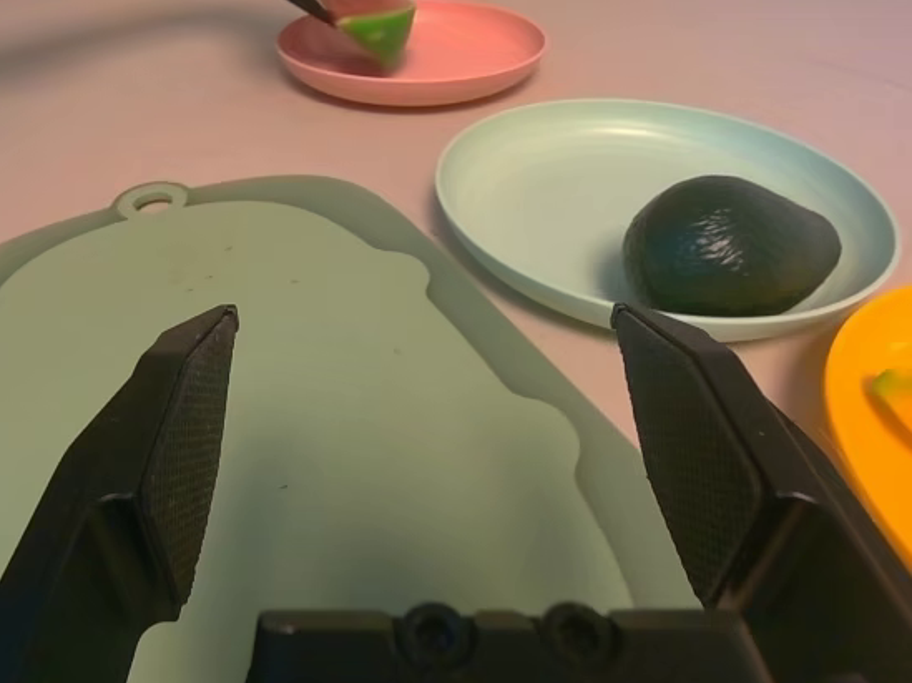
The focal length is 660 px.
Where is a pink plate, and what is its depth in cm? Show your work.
Position in the image: (470, 49)
Endpoints: (279, 52), (544, 52)
Size in the image = 544 - 279 = 265 px
Real size ≈ 17.2 cm
Distance from the camera = focal length · real size / size in the image = 660 · 17.2 / 265 = 42.8 cm
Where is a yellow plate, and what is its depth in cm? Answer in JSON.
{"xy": [872, 343], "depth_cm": 22.0}
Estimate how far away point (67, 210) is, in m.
0.30
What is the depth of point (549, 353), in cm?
23.4
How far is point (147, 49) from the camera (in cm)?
46.6
